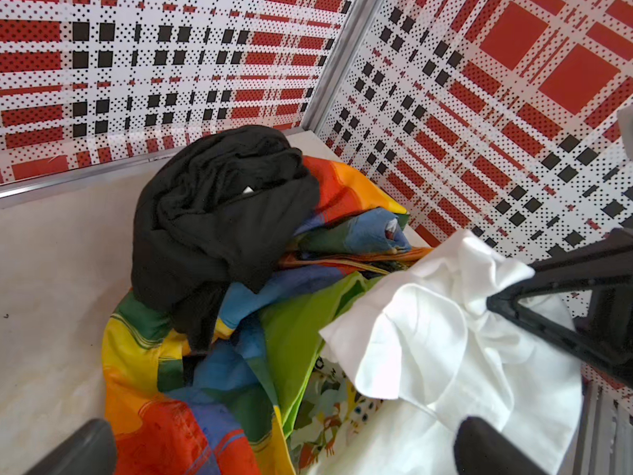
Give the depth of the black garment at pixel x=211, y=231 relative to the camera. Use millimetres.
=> Roughly 315 mm from the viewpoint.
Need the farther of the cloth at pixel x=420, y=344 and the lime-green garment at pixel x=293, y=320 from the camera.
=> The lime-green garment lies farther out.
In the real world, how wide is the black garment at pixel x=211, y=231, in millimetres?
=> Maybe 143 mm.
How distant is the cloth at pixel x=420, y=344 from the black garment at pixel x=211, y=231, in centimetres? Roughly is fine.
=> Around 19 cm.
